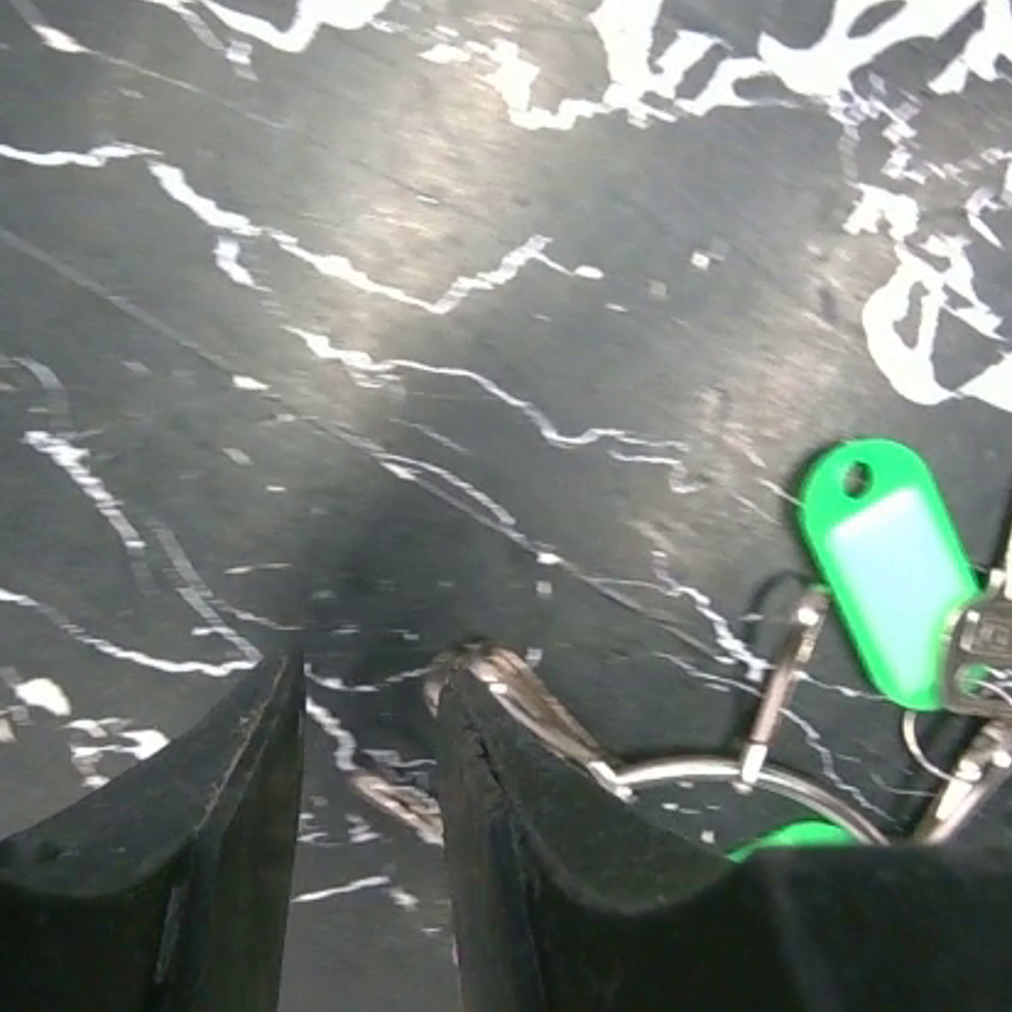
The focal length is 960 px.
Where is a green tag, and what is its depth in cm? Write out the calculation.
Position in the image: (883, 540)
Edges: (841, 447), (940, 661)
Size in pixels = sqrt((940 - 841)**2 + (661 - 447)**2) = 236 px
Physical size ~ 4.0 cm
Depth = focal length * physical size / size in pixels = 960 * 4.0 / 236 = 16.3 cm
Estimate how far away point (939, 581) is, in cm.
15.8
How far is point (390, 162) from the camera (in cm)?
15.5
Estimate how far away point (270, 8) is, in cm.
15.1
